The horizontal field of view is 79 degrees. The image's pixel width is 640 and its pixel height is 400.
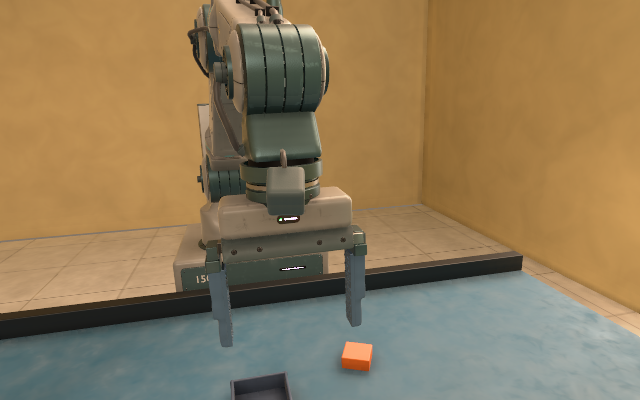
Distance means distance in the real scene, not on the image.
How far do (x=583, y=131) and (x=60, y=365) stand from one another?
3013 mm

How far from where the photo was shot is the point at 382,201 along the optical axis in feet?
15.859

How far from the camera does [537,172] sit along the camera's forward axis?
9.871 ft

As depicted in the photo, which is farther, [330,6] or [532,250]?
[330,6]

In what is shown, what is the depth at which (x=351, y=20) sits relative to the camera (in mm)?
4261

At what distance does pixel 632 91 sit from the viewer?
2.251m

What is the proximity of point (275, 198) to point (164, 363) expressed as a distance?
0.533m

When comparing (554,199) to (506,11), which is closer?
(554,199)

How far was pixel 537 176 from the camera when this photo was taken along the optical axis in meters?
3.012

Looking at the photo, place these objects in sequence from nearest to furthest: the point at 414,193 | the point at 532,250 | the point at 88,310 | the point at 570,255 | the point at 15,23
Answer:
the point at 88,310 < the point at 570,255 < the point at 532,250 < the point at 15,23 < the point at 414,193

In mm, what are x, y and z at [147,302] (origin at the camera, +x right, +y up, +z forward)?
(-338, -201, 760)

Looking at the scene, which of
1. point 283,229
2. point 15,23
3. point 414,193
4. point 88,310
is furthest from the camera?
point 414,193

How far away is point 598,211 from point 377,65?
275.3 centimetres

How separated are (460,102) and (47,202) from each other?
435.9 cm

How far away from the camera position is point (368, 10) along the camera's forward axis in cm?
427.6

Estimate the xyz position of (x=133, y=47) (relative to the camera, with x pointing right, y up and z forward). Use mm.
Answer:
(-1855, 1517, 3862)

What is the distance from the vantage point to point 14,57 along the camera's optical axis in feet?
12.028

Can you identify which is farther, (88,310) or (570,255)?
(570,255)

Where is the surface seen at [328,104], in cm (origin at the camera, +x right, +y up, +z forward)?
(9.7, 108.6, 441.4)

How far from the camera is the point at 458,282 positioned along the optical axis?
0.890 metres

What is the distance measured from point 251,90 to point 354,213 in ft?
14.320

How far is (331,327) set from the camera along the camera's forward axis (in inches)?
28.56

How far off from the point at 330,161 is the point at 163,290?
2437mm
